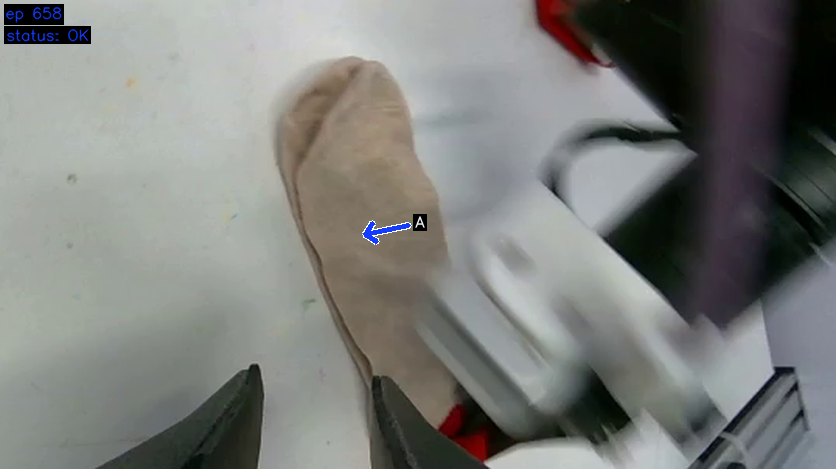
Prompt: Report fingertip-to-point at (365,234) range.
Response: 12.8 centimetres

